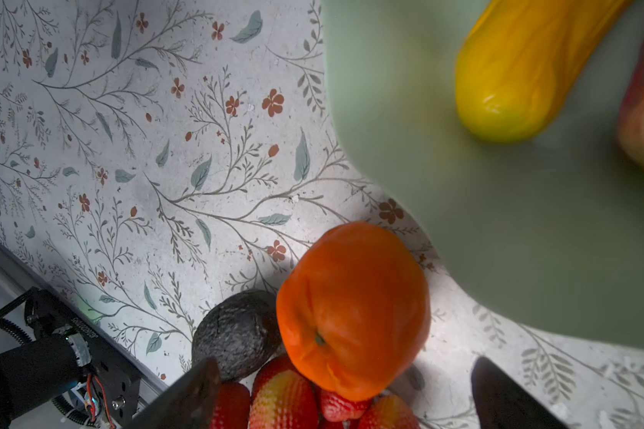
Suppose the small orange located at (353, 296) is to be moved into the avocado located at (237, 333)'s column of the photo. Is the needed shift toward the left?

yes

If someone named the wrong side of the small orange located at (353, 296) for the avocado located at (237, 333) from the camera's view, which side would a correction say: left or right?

left

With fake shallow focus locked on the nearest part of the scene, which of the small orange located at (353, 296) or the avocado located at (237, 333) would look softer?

the avocado

